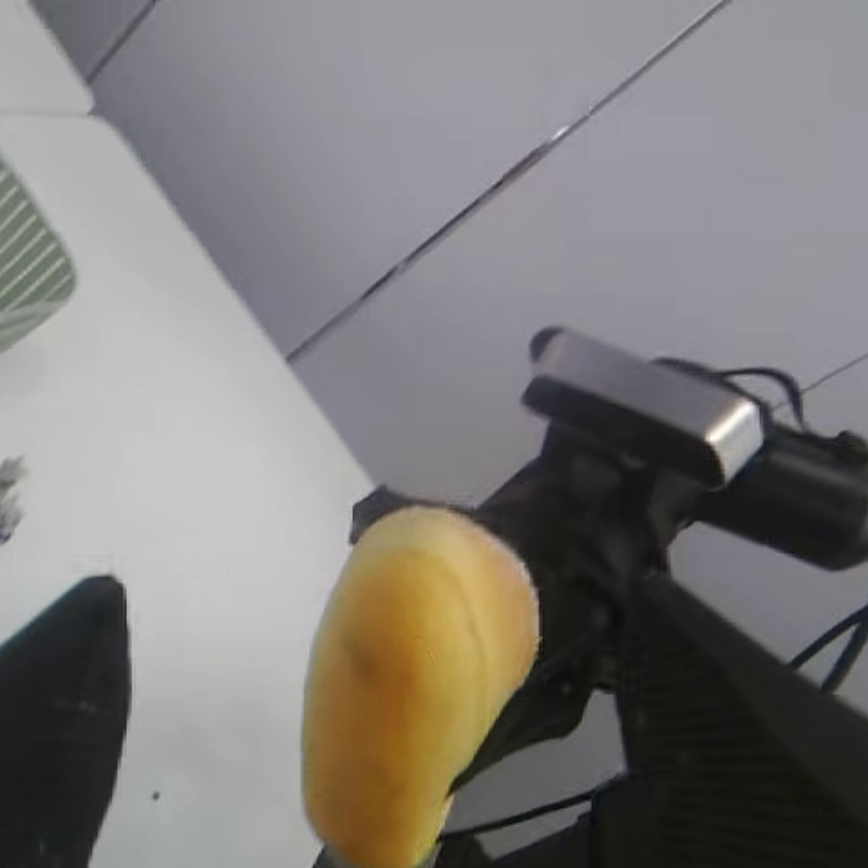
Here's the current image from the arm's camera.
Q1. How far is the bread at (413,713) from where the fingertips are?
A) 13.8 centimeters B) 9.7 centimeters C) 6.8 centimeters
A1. B

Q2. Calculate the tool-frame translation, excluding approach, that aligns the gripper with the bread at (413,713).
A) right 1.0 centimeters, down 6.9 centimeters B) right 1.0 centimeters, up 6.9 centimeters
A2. A

